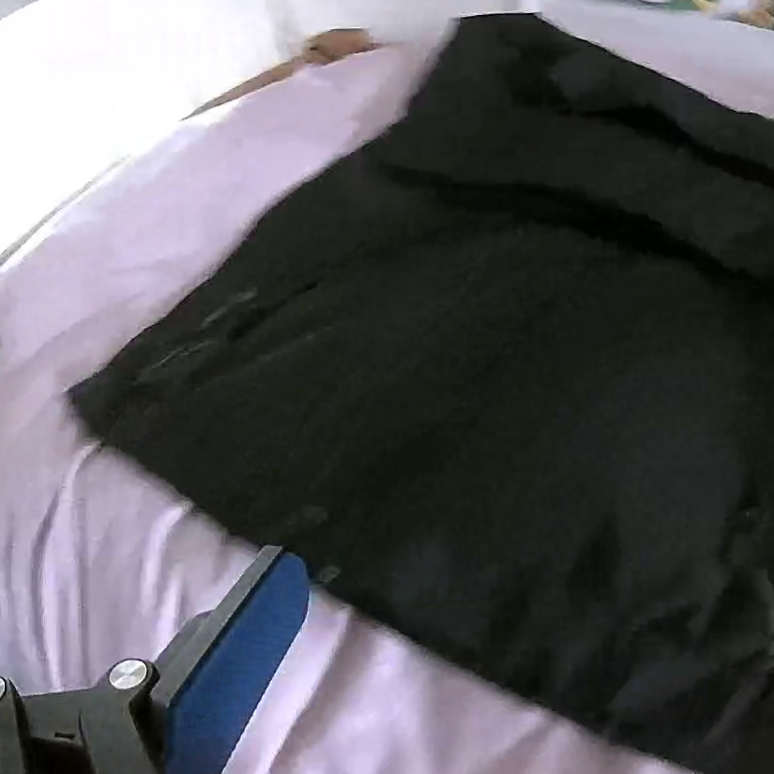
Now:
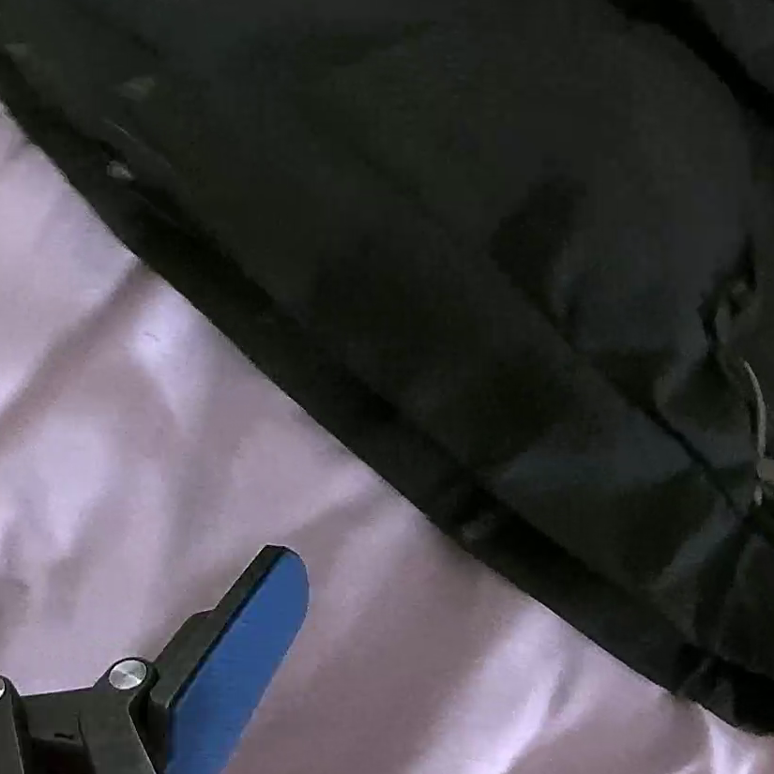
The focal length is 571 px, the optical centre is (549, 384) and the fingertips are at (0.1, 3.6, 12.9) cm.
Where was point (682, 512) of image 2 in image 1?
[720, 690]
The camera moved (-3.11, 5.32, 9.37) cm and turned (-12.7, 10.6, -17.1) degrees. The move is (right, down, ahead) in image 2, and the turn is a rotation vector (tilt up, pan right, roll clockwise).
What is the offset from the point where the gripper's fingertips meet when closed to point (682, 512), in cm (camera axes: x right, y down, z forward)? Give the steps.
Same point in image 1: (720, 690)
Lens distortion: too large to triangulate
Depth by eye ~ 11.5 cm
Right of the camera ~ 2.8 cm
Down from the camera ~ 2.7 cm
Offset = (right, down, depth) - fingertips = (2.8, 2.7, 11.5) - (0.1, 3.6, 12.9) = (2.7, -0.9, -1.4) cm
Would closing now pinch that exact spot? maybe
